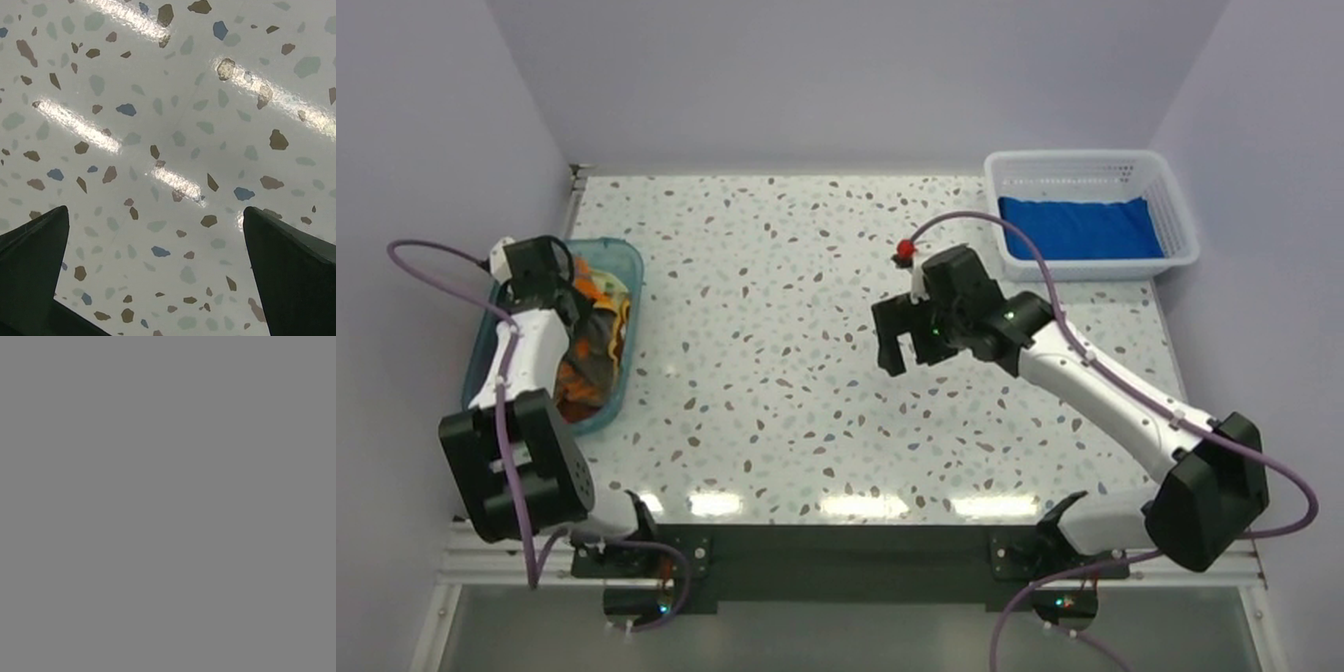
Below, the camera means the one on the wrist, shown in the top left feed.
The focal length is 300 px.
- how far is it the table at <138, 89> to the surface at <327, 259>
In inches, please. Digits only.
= 9.2
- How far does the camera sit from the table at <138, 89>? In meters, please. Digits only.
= 0.283
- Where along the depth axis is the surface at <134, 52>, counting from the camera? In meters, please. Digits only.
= 0.277
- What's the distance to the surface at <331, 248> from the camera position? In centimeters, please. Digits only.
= 9.5
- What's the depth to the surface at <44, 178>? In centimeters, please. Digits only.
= 31.5
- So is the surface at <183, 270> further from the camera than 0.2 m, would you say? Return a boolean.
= true
